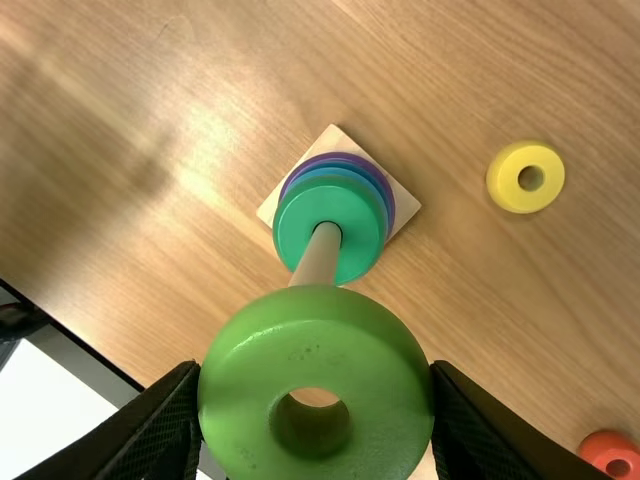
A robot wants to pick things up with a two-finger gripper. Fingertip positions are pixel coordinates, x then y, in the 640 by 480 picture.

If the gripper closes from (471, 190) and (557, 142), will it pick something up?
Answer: Yes

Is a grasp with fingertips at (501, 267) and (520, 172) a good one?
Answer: No

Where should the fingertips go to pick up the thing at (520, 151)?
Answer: [[503, 223], [535, 124]]

